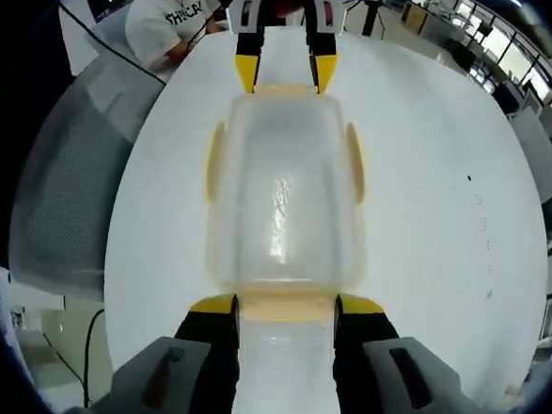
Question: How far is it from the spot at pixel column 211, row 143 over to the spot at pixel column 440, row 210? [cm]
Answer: Just about 33.8 cm.

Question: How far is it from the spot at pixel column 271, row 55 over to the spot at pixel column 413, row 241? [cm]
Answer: Just about 43.1 cm.

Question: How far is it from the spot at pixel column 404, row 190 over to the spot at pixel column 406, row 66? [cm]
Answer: Just about 40.6 cm.

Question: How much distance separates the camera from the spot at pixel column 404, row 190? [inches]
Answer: About 8.8 in from the camera.

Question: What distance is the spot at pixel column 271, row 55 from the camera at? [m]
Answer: It's about 0.335 m away.

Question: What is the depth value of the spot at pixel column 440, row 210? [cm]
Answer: 21.1 cm, roughly.

